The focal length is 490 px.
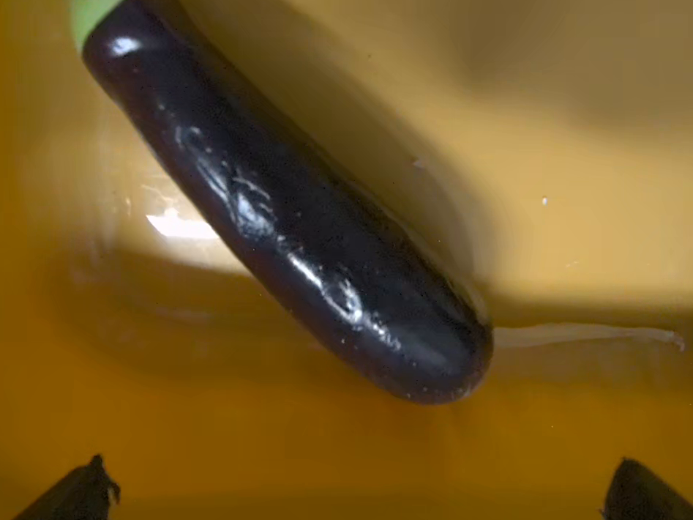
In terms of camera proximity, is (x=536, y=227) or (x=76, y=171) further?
(x=536, y=227)

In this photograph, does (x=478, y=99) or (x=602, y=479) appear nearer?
(x=478, y=99)

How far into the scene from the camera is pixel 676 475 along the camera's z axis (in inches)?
7.02

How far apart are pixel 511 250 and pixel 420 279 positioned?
0.174 feet

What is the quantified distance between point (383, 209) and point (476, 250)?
0.049 meters

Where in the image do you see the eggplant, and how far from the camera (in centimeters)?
[262,181], 12.0 centimeters

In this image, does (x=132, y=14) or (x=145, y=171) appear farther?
(x=145, y=171)

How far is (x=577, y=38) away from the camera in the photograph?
0.464 ft

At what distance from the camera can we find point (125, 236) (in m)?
0.153

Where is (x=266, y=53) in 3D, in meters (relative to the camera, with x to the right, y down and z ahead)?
(-0.022, -0.054, 0.132)

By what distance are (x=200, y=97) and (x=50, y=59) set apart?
0.045 metres

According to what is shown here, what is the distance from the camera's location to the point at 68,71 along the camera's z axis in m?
0.126

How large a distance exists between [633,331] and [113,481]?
189 mm

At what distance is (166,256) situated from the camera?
0.515 feet

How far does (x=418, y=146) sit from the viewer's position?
0.152 metres

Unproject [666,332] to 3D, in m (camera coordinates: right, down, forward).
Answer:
(0.130, 0.026, 0.203)

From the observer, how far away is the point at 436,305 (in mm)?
139

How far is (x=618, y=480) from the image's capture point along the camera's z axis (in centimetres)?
9.4
